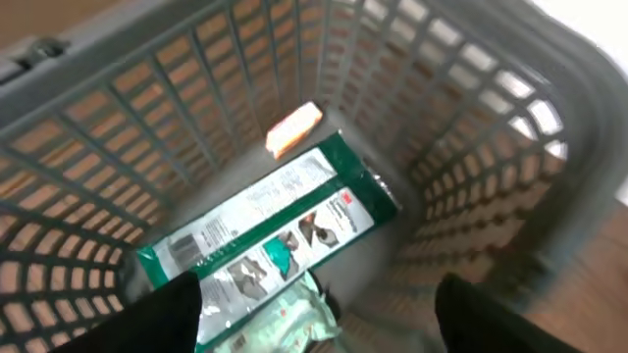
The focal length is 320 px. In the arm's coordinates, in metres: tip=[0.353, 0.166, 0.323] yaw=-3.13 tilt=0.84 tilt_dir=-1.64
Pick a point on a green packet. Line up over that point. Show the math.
Green packet: at (265, 230)
Going straight down, the gripper lands at: (292, 300)
Offset right in the image ≈ -0.035 m
Offset up in the image ≈ 0.079 m
Image right, in the arm's axes = (cos(yaw), sin(yaw)) = (cos(-3.13), sin(-3.13)) = (-1.000, -0.012)
Image up, in the arm's axes = (-sin(yaw), cos(yaw)) = (0.012, -1.000)
Move = offset right × image right + offset up × image up = -0.035 × (-1.000, -0.012) + 0.079 × (0.012, -1.000) = (0.036, -0.079) m
New position = tip + move = (0.353, 0.166) + (0.036, -0.079) = (0.389, 0.087) m
Distance to move = √(0.036² + (-0.079)²) = 0.087 m
Already lined up (within 0.02 m)? 0.087 ≥ 0.02, so no
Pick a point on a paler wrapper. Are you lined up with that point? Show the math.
Paler wrapper: at (285, 319)
Going straight down, the gripper lands at: (292, 300)
Offset right in the image ≈ -0.008 m
Offset up in the image ≈ -0.020 m
Image right, in the arm's axes = (cos(yaw), sin(yaw)) = (cos(-3.13), sin(-3.13)) = (-1.000, -0.012)
Image up, in the arm's axes = (-sin(yaw), cos(yaw)) = (0.012, -1.000)
Move = offset right × image right + offset up × image up = -0.008 × (-1.000, -0.012) + (-0.020) × (0.012, -1.000) = (0.008, 0.020) m
New position = tip + move = (0.353, 0.166) + (0.008, 0.020) = (0.361, 0.186) m
Distance to move = √(0.008² + 0.020²) = 0.022 m
Lined up (within 0.02 m)? 0.022 ≥ 0.02, so no
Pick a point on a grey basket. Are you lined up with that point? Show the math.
Grey basket: at (471, 127)
Going straight down, the gripper lands at: (292, 300)
Offset right in the image ≈ 0.161 m
Offset up in the image ≈ 0.152 m
Image right, in the arm's axes = (cos(yaw), sin(yaw)) = (cos(-3.13), sin(-3.13)) = (-1.000, -0.012)
Image up, in the arm's axes = (-sin(yaw), cos(yaw)) = (0.012, -1.000)
Move = offset right × image right + offset up × image up = 0.161 × (-1.000, -0.012) + 0.152 × (0.012, -1.000) = (-0.159, -0.154) m
New position = tip + move = (0.353, 0.166) + (-0.159, -0.154) = (0.194, 0.012) m
Distance to move = √((-0.159)² + (-0.154)²) = 0.221 m
Lined up (within 0.02 m)? 0.221 ≥ 0.02, so no
